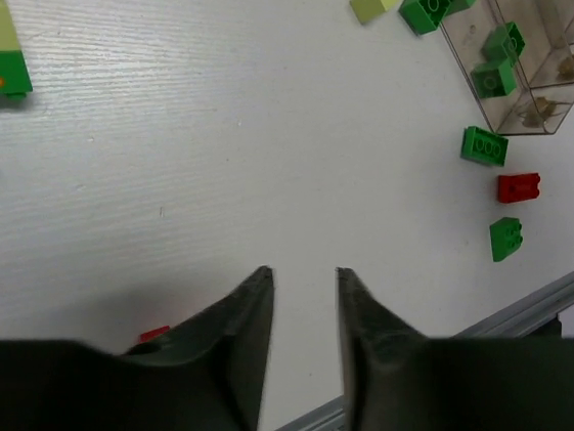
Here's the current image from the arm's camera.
Checking alignment with the green brick near (483,145): does the arm go left or right?
Answer: right
Checking alignment with the green lego near (505,231): does the arm go left or right?
Answer: right
Checking alignment with the red lego near (519,186): does the arm go left or right?
Answer: right
Along the gripper's pointing direction, how far is the fingertip plane from the red lego near (519,186) (cm)? No need to be exact. Say it as you would aloud.
Answer: twenty-five centimetres
